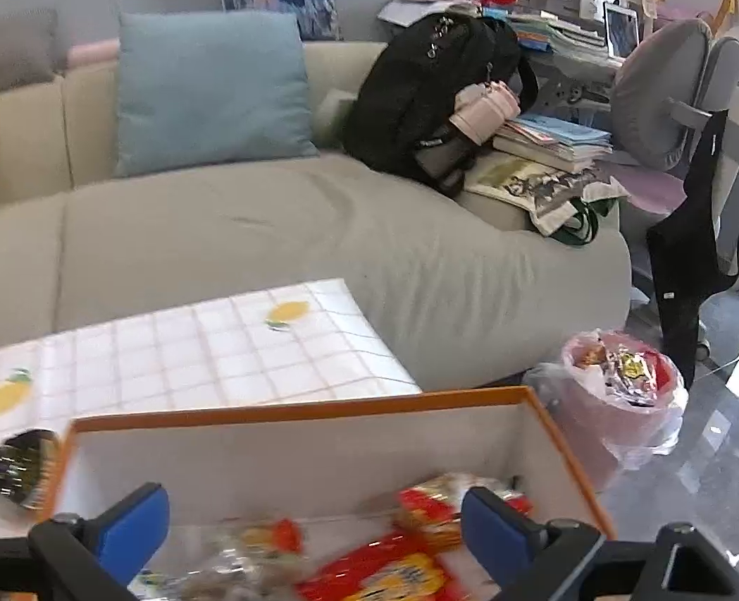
Q1. Locate a red-and-yellow packet with one point.
A1. (x=385, y=586)

